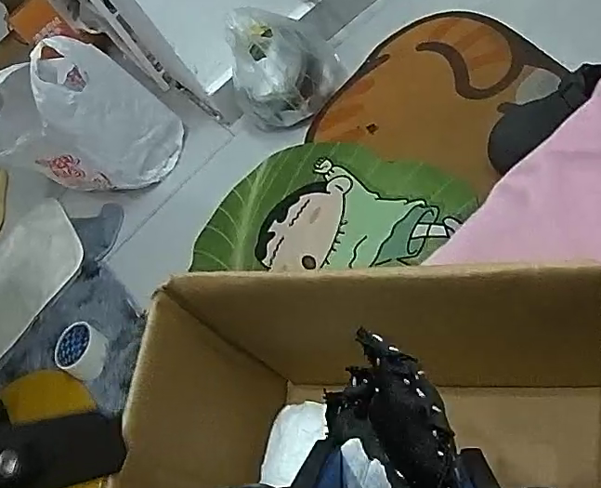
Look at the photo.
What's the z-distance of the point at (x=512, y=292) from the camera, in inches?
It's roughly 7.6in from the lens.
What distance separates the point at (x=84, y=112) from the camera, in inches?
43.0in, roughly.
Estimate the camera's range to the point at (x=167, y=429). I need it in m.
0.227m.
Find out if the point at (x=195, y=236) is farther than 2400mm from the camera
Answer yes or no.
No.
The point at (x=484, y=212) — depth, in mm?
324mm, roughly.
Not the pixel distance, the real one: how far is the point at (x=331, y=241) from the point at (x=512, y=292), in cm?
Roughly 78.5cm in a straight line.
